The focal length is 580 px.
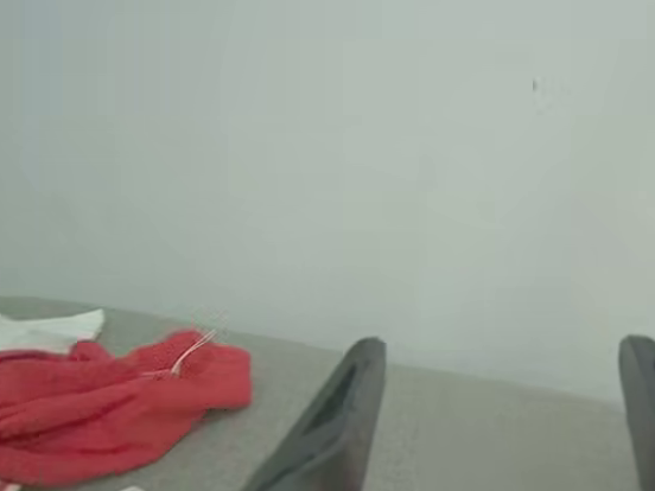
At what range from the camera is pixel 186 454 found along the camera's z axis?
1.080 ft

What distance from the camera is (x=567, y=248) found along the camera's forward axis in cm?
58.2

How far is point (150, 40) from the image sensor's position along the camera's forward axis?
614mm

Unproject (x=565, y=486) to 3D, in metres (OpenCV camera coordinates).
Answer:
(0.146, 0.151, 0.324)

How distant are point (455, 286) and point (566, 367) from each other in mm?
163

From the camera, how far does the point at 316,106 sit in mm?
600

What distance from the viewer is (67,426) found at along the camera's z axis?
0.305 m

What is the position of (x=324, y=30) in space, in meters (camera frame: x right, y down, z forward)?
(0.003, -0.196, 0.584)

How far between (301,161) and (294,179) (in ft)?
0.062

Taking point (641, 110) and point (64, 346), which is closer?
point (64, 346)

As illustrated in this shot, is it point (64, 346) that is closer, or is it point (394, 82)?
point (64, 346)

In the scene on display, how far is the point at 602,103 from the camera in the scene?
54.9cm

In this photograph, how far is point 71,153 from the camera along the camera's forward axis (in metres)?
0.648

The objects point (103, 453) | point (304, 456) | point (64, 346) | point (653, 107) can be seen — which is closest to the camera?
point (304, 456)

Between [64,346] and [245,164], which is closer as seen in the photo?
[64,346]

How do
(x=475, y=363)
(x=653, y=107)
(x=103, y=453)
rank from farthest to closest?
(x=475, y=363)
(x=653, y=107)
(x=103, y=453)

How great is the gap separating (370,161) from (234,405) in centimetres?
31.3

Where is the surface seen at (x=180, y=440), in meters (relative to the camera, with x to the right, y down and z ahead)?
(-0.080, 0.109, 0.342)

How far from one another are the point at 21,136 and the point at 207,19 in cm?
21.1

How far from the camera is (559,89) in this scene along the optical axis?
1.819 ft

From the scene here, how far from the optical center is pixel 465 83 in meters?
0.570

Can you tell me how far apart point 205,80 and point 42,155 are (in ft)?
0.578

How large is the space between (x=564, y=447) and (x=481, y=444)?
0.212 ft
